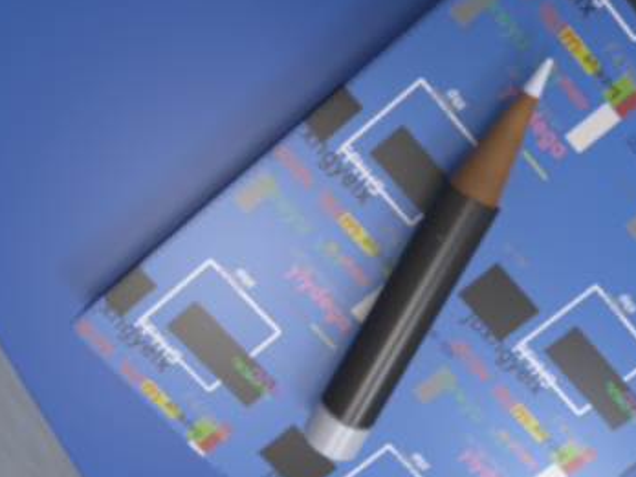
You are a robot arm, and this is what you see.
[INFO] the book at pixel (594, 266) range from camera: 0.216 metres.
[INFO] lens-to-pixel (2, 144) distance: 0.228 metres.
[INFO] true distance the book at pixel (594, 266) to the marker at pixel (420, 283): 0.048 metres.
